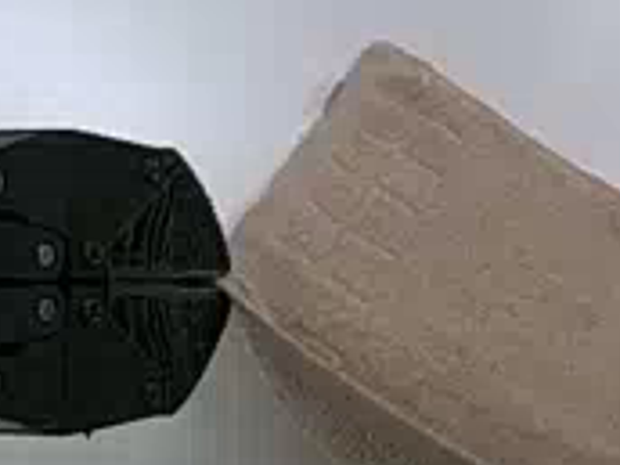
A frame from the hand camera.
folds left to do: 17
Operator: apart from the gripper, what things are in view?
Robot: there's a beige, fuzzy-looking piece of folded cloth and a plain pale surface behind it.
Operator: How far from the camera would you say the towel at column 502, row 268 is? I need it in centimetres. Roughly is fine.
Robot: 38cm.
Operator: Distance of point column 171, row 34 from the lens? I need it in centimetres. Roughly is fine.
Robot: 41cm.
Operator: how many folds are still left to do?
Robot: there are 17 folds left to do.
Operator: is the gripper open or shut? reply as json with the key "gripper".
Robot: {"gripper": "shut"}
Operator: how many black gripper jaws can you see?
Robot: there are two black gripper jaws.
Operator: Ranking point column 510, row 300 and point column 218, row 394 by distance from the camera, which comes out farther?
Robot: Point column 510, row 300.
